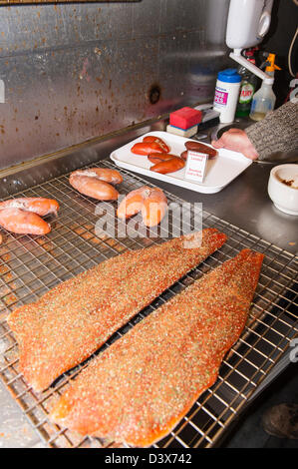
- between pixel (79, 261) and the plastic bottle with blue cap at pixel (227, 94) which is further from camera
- The plastic bottle with blue cap at pixel (227, 94)
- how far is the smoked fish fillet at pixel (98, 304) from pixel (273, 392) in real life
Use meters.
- Around 0.4 m
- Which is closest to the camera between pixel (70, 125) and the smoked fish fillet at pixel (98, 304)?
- The smoked fish fillet at pixel (98, 304)
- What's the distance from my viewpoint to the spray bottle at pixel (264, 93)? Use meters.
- Around 1.7 m
